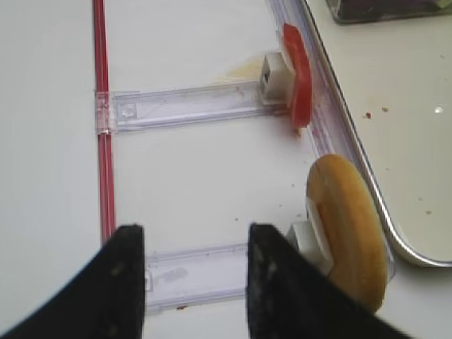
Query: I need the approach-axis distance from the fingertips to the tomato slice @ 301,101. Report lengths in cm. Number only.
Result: 23.4
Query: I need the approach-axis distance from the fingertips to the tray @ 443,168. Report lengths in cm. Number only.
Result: 22.2
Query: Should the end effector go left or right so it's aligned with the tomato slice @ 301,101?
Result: right
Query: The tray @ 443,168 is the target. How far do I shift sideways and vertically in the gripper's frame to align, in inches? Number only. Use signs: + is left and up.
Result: [-7.0, -3.0]
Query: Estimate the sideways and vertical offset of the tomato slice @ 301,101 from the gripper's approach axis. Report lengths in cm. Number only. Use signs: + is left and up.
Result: [-7.6, -3.0]
